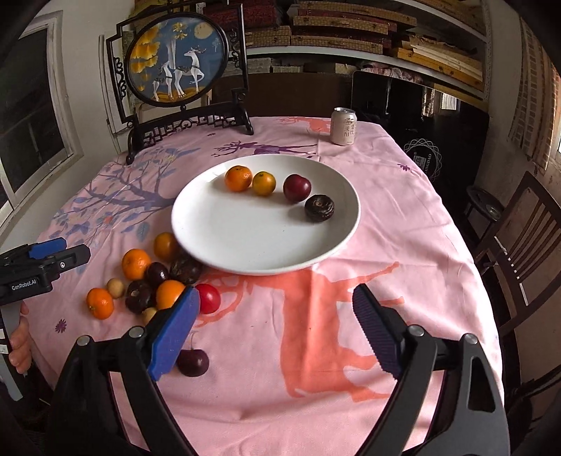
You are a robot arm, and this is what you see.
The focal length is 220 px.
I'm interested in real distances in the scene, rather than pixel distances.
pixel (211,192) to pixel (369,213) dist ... 248 mm
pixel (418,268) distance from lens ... 221 mm
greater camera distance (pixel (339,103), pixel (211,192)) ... pixel (339,103)
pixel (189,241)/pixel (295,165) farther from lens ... pixel (295,165)
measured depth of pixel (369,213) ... 298 mm
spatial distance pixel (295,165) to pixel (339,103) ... 955 mm
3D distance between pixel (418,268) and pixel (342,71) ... 1268 mm
